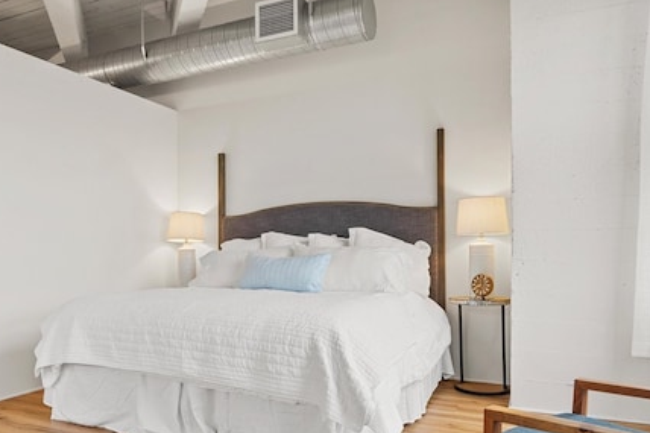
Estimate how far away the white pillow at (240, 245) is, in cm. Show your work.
Edges: (220, 245), (260, 243)
Physical size ≈ 35.0 cm
Apparent size = √((260 − 220)² + (245 − 243)²) = 40 px
Focal length ≈ 560 px
Depth = focal length × physical size / apparent size = 560 × 35.0 / 40 = 490.0 cm
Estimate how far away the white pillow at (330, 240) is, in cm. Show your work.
Edges: (307, 240), (348, 240)
Physical size ≈ 31.9 cm
Apparent size = 348 − 307 = 41 px
Depth = focal length × physical size / apparent size = 560 × 31.9 / 41 = 435.7 cm
